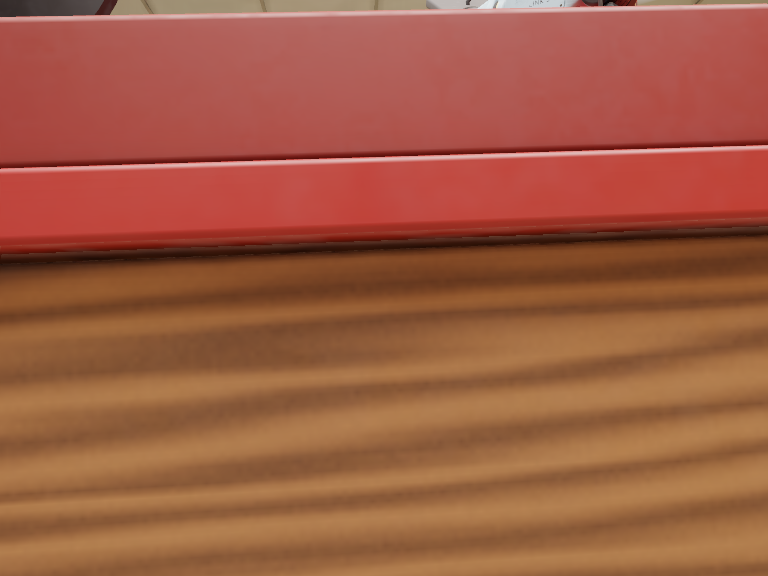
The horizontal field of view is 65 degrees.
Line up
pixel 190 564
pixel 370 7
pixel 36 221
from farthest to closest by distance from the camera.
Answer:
1. pixel 370 7
2. pixel 190 564
3. pixel 36 221

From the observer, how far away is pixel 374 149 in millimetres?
574

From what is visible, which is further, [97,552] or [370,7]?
[370,7]

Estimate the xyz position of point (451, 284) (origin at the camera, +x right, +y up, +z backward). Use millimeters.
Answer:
(67, 3, -600)

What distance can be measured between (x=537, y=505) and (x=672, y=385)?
17.9 cm

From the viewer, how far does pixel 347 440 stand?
58.5 centimetres

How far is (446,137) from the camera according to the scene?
0.58 m

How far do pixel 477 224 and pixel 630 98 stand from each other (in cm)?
20.1

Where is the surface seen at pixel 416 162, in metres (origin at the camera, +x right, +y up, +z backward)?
(0.030, 0.114, -0.555)

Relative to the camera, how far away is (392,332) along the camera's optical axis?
594 millimetres

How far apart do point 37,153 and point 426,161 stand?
0.36m

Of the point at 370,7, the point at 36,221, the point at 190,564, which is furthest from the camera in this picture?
the point at 370,7

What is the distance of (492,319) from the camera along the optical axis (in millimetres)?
600

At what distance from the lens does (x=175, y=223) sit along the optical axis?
0.54m

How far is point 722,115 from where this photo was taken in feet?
1.95

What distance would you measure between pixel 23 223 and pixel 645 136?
1.899ft

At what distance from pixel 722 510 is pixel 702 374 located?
13.4cm

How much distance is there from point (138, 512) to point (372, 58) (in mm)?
482

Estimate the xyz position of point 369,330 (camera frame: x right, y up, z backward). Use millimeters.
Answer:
(-14, -41, -593)

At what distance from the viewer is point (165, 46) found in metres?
0.57

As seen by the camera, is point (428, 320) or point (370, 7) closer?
point (428, 320)

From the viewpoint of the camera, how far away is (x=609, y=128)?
23.12 inches
